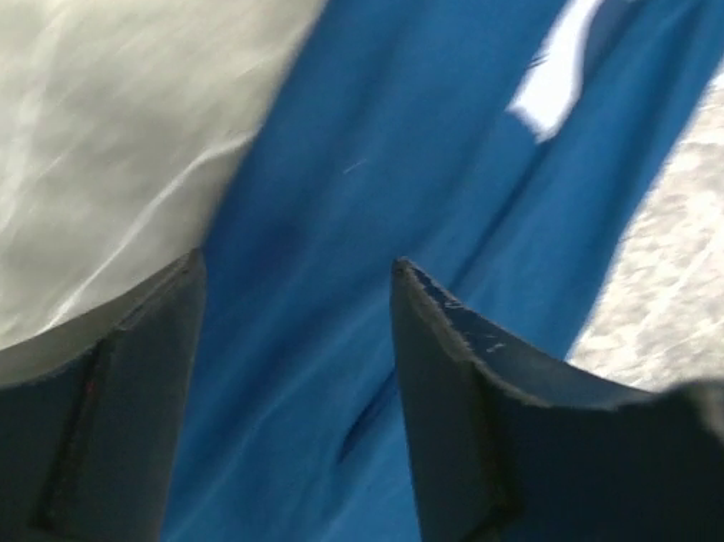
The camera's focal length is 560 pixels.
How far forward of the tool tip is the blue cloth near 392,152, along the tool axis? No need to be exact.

8cm.

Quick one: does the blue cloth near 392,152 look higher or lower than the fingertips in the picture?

Higher.

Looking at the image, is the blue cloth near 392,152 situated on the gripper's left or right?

Right.

